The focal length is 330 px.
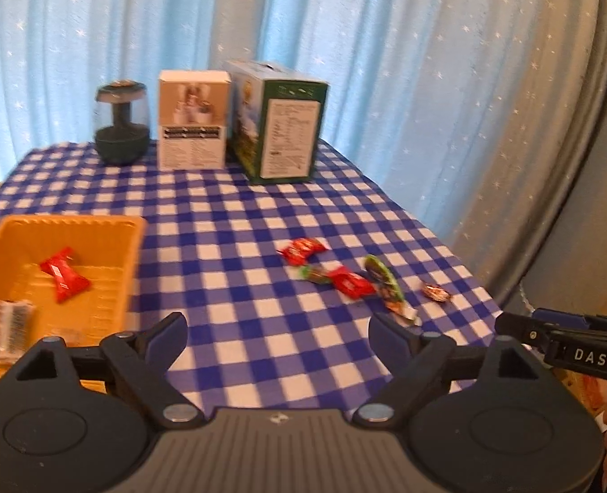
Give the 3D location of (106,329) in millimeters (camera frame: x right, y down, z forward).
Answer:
(-212, 92, 310)

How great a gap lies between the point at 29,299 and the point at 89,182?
297mm

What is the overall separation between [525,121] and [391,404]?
4.186 ft

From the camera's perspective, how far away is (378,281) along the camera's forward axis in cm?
44.6

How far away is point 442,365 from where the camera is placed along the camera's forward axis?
7.9 centimetres

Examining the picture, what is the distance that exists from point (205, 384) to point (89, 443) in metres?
0.275

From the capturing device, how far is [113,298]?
0.345 meters

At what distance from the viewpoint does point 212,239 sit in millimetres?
465

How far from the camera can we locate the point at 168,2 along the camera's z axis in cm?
63.4

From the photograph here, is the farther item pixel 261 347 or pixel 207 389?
pixel 261 347

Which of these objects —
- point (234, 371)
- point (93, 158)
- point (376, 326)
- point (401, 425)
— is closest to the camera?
point (401, 425)

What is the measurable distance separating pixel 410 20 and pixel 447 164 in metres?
0.473

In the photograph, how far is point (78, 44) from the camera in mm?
635

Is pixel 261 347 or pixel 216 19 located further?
pixel 216 19

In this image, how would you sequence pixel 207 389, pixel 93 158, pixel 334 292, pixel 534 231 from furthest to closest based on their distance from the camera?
pixel 534 231
pixel 93 158
pixel 334 292
pixel 207 389

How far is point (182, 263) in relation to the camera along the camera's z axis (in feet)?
1.370

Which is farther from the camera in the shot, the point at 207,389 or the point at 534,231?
the point at 534,231

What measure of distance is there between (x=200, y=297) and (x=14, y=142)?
39.18 inches

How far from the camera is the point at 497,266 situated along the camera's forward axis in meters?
1.232

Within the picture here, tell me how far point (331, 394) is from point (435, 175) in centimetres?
87.9

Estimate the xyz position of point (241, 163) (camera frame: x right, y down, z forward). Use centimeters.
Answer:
(-12.4, -16.6, 64.7)

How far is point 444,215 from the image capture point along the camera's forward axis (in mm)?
1187

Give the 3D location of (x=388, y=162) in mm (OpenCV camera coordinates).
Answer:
(268, -261, 999)
